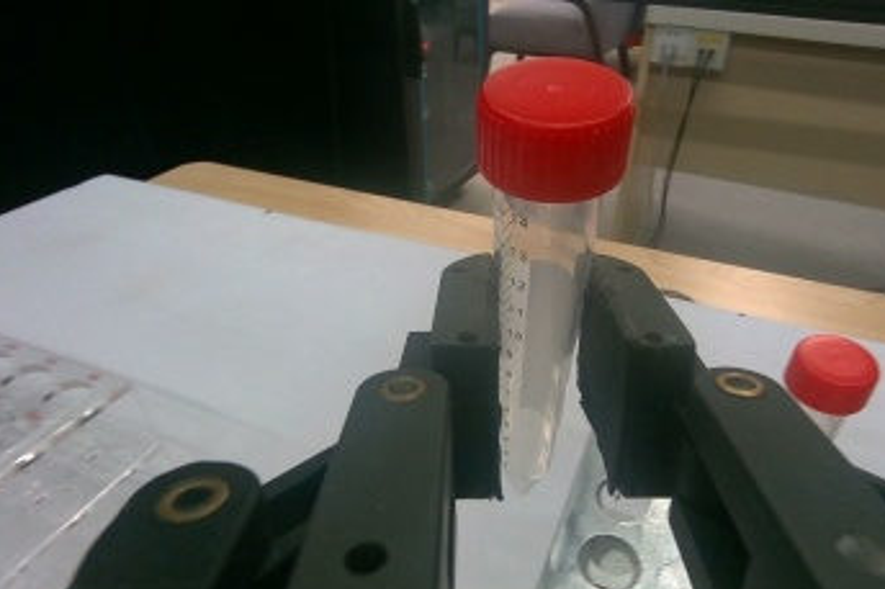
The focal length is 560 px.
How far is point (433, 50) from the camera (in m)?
1.565
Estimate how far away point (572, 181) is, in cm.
7.0
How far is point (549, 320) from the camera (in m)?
0.089
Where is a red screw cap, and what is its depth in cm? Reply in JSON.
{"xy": [554, 104], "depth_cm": 6.8}
